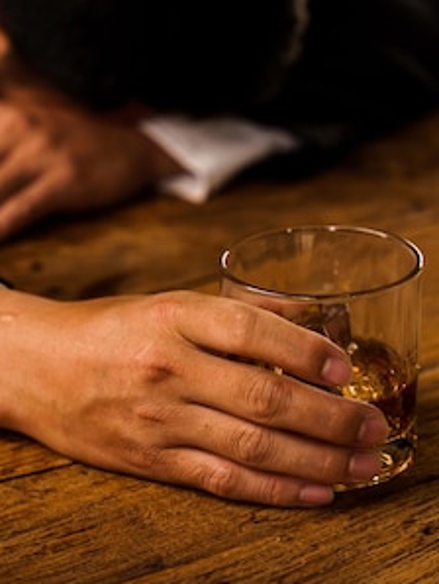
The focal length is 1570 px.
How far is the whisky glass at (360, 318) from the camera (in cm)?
91.3
